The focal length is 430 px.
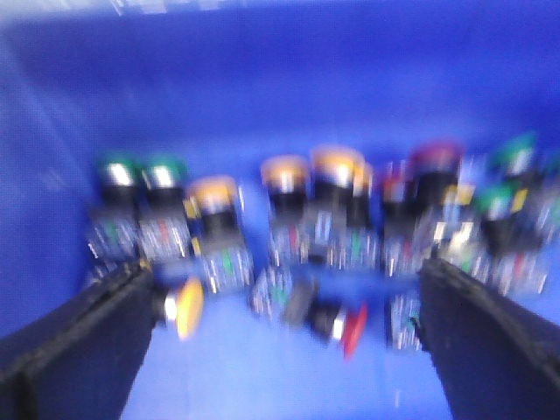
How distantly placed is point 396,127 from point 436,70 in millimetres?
62

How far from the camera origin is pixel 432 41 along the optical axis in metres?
0.255

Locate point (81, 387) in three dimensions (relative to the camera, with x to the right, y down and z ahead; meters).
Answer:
(-0.035, 0.034, 0.076)

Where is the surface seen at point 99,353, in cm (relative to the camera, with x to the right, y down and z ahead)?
(-3.4, 3.0, 8.2)

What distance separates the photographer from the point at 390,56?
264 millimetres

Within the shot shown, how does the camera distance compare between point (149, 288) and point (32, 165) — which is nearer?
point (149, 288)

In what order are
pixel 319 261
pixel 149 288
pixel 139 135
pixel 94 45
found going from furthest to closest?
pixel 139 135 → pixel 319 261 → pixel 94 45 → pixel 149 288

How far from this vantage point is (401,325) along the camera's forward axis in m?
0.281

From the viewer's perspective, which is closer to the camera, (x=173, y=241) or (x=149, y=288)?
(x=149, y=288)

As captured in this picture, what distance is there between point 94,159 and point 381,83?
0.203 m

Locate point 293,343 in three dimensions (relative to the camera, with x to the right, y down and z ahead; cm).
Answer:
(0.9, 10.1, 29.1)

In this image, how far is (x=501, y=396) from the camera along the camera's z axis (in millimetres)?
76

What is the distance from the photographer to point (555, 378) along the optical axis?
6.3 centimetres

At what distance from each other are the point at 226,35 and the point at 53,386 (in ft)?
0.668

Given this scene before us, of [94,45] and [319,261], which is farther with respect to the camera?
[319,261]

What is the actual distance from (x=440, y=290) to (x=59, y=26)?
21.9 cm

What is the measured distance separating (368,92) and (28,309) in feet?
0.790

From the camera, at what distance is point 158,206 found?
11.36 inches

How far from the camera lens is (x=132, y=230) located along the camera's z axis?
0.282 m

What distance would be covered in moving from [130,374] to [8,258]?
154 mm

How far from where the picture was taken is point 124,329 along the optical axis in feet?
0.303

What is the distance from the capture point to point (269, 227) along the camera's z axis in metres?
0.314

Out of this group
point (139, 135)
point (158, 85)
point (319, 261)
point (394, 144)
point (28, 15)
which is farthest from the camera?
point (394, 144)
